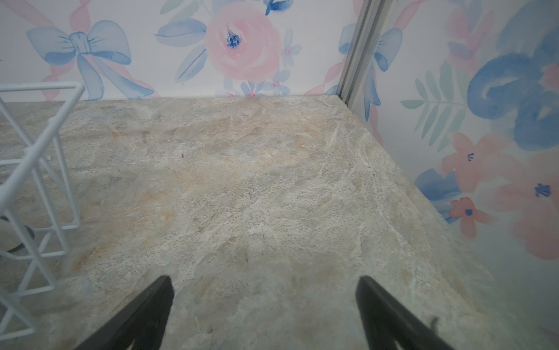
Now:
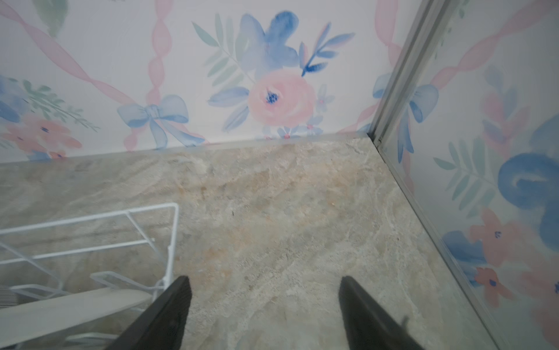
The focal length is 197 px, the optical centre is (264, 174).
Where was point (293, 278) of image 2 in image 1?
[258, 216]
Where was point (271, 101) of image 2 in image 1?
[232, 44]
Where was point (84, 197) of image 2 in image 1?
out of view
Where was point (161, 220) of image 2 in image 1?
[80, 163]
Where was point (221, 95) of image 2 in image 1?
[172, 28]
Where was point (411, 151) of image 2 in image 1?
[378, 104]
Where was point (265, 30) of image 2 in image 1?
out of view
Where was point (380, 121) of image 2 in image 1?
[346, 80]
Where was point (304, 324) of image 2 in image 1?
[272, 263]
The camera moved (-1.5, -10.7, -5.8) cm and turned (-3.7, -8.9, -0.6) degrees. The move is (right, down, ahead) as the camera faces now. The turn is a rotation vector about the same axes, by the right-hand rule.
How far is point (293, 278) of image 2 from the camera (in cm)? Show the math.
Match in image 1: (258, 216)
Lens distortion: small, but non-square pixels can throw off triangulation
Depth ≈ 27.4 cm
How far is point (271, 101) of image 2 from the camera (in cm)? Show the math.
Match in image 1: (232, 44)
Lens distortion: small, but non-square pixels can throw off triangulation
Depth ≈ 41.6 cm
